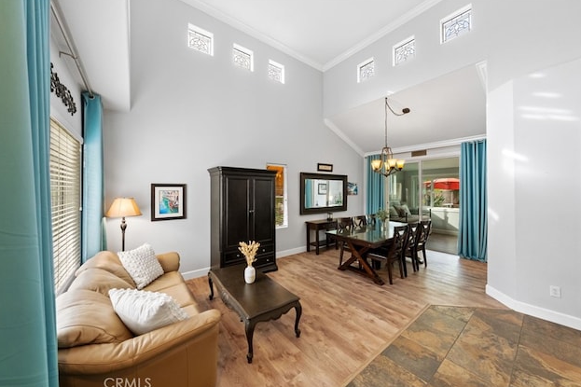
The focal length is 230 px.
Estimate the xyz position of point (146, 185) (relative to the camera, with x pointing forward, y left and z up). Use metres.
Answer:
(3.51, 2.23, 0.13)

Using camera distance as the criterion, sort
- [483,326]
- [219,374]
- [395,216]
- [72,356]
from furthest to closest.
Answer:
1. [395,216]
2. [483,326]
3. [219,374]
4. [72,356]

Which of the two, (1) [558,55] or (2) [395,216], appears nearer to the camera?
(1) [558,55]

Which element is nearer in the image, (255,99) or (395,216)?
(255,99)

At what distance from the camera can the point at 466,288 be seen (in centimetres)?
343

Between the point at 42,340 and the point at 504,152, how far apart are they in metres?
4.32

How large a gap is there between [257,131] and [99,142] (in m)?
2.61

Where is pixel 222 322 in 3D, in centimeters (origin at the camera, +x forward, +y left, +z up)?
(260, 78, -147)

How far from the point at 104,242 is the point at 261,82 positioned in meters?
3.94

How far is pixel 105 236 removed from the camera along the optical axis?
120 inches

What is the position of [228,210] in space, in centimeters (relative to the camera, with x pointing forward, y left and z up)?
(379, 103, -28)

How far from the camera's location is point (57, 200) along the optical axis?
2097 mm

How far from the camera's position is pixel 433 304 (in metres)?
3.00

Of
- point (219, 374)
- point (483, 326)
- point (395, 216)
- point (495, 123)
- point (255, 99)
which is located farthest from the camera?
point (395, 216)

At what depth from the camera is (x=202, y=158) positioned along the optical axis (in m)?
3.99

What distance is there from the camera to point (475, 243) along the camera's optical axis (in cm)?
476

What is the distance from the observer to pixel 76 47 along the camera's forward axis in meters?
2.02

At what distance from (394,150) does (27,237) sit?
678 cm

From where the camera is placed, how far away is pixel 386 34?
454cm

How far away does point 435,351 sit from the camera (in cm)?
214

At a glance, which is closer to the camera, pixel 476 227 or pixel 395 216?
pixel 476 227

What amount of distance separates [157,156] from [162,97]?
3.14 feet

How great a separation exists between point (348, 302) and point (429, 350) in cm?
105
